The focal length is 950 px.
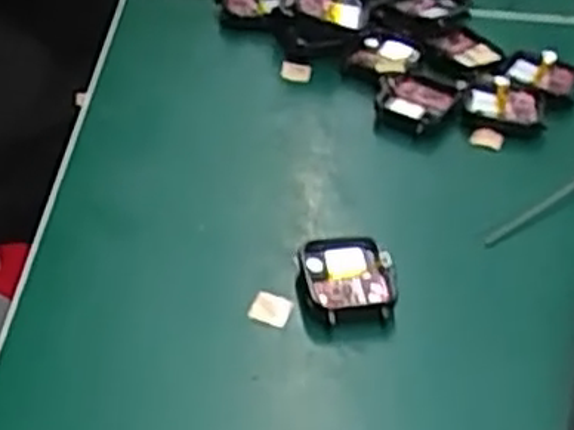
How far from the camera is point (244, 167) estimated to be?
47.0 centimetres

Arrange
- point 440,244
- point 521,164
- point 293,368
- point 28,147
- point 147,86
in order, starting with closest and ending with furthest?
point 293,368
point 440,244
point 521,164
point 147,86
point 28,147

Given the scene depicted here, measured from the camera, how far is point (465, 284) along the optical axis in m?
0.411

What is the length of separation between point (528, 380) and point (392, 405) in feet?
0.176

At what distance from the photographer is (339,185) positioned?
0.459m

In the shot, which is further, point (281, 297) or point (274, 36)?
point (274, 36)

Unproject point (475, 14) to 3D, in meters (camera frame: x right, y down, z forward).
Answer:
(0.115, -0.123, 0.581)

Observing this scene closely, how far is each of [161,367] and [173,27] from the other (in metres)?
0.272

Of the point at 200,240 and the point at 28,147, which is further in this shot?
the point at 28,147

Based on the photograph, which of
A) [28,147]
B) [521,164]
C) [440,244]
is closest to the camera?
[440,244]

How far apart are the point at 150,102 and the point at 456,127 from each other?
16.5cm

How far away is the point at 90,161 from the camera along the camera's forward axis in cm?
47.4

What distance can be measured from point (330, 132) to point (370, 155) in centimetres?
2.6

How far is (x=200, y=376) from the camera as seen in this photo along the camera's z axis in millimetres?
372

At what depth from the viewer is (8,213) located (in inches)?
32.75

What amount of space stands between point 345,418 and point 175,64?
27.0 centimetres

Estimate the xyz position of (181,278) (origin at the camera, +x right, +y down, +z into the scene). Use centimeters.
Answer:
(-4.5, 2.7, 41.1)

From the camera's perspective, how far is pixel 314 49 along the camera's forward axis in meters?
0.542

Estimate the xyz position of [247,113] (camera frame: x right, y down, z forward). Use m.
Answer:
(-0.021, -0.054, 0.506)

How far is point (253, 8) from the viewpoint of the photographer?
577 mm

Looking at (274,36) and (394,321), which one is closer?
(394,321)

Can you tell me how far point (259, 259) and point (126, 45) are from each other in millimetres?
204

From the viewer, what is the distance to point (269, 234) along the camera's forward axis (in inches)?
16.92
